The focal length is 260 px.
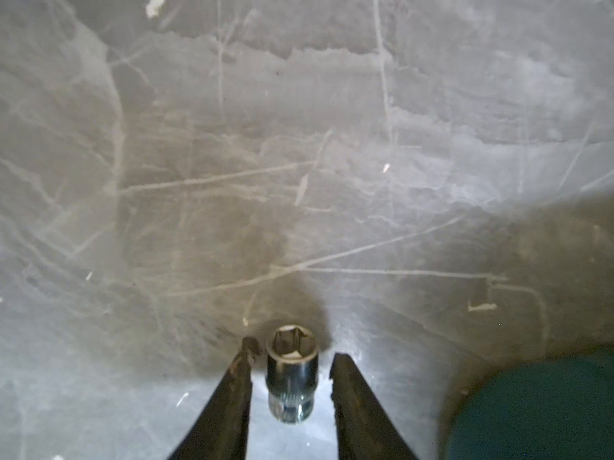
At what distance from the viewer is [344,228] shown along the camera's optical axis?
10.0cm

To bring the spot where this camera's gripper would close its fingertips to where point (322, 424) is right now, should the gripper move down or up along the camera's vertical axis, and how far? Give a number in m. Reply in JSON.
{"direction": "down", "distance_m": 0.029}

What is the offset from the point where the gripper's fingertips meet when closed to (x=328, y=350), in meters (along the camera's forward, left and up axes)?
(0.010, -0.016, 0.003)

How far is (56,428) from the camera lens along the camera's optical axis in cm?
9.4

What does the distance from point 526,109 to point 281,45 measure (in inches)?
3.76

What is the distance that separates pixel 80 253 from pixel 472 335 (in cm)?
15.7

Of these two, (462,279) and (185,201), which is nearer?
(185,201)

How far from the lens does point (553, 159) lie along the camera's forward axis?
0.109m

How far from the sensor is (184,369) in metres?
0.098

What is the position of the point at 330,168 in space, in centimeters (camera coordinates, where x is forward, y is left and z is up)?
(9.6, -0.9, 2.1)

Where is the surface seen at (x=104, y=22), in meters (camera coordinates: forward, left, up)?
(0.077, 0.066, 0.064)

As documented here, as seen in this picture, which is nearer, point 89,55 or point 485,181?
point 89,55

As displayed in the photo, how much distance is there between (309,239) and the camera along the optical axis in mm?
99

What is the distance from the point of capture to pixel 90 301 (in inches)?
3.52

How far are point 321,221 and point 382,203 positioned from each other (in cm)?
2.4

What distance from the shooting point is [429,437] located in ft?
0.394

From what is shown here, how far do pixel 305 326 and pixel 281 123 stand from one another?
0.073 metres

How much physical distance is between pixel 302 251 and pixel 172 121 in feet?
0.207

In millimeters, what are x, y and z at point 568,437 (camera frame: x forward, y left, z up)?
(86, -79, -59)

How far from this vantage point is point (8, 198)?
3.16 inches

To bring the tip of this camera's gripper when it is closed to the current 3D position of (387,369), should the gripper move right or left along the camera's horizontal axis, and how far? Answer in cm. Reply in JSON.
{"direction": "right", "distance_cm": 4.1}

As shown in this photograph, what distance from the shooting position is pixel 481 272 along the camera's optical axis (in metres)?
0.112

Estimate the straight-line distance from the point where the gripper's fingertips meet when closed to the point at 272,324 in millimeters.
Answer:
16
